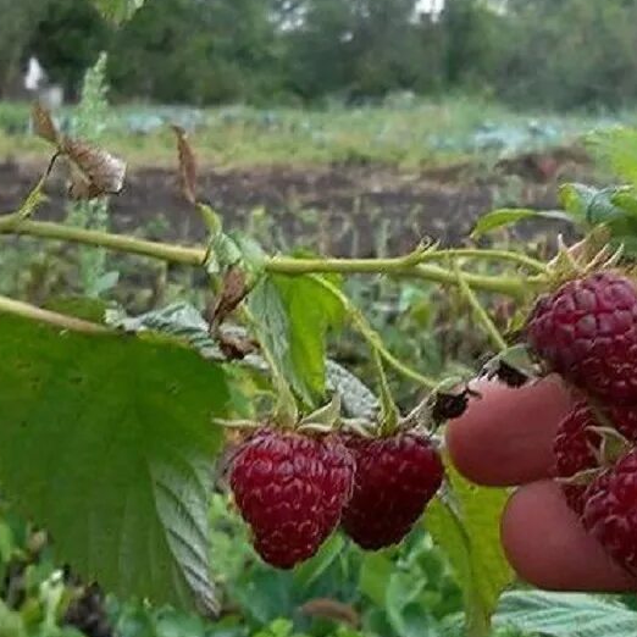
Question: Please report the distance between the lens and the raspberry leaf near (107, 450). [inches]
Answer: Roughly 13.8 in.

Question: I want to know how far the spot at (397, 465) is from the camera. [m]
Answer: Roughly 0.332 m.

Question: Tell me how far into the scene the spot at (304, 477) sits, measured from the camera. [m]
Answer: Roughly 0.314 m.

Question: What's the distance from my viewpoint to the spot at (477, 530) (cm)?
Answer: Roughly 38.4 cm.

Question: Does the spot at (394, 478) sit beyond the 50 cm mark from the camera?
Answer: No.

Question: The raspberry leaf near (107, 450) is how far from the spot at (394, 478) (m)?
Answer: Roughly 0.047 m.

